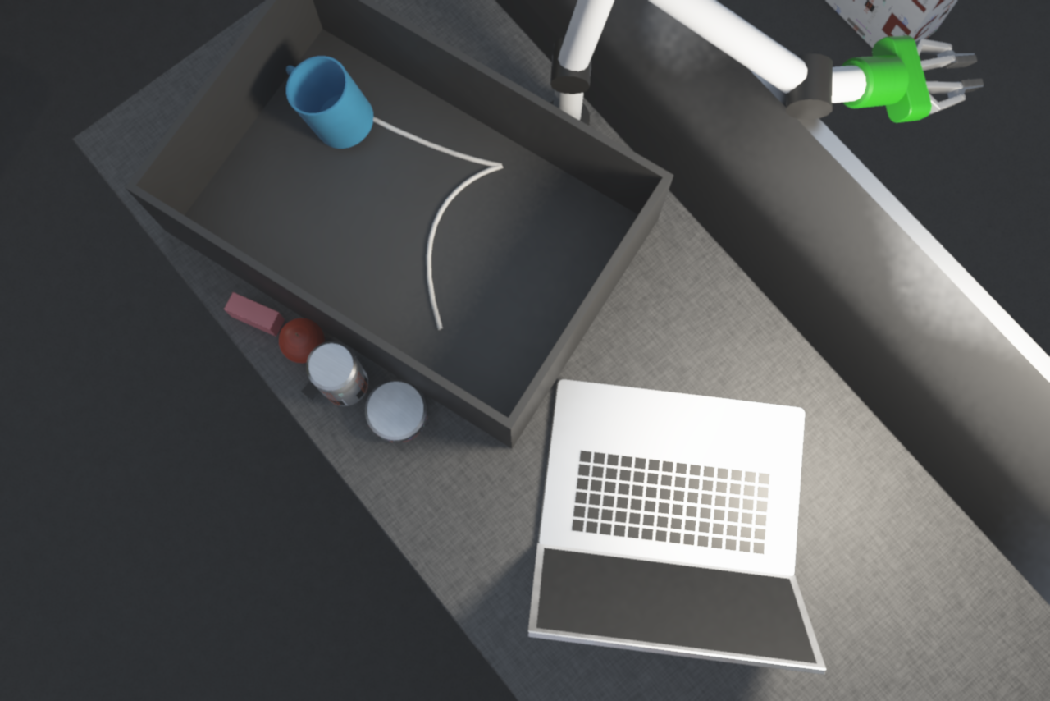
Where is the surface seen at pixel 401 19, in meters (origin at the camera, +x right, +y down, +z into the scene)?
(-0.168, -0.451, 1.505)

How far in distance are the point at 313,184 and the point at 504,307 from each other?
33.9cm

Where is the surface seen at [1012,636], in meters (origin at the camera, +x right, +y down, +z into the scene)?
(0.656, 0.384, 1.485)

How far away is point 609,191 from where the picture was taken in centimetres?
160.2

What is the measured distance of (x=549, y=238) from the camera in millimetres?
1609

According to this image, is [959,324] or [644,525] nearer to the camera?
[959,324]

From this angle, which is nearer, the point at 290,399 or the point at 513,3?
the point at 290,399

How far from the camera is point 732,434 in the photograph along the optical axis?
5.034ft

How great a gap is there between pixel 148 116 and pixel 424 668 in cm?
121.6

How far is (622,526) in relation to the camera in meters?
1.504

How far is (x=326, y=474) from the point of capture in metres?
2.339

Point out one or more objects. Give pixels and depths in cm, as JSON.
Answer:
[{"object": "block", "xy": [254, 313], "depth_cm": 154.3}]

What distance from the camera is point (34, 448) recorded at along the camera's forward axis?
7.710ft

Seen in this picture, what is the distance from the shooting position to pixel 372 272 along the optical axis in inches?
62.86

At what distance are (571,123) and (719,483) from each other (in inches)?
20.80

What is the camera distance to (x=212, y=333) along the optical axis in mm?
2409

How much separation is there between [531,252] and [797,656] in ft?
2.178

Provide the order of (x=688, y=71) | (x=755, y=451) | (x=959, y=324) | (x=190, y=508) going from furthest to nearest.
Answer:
(x=190, y=508), (x=755, y=451), (x=688, y=71), (x=959, y=324)
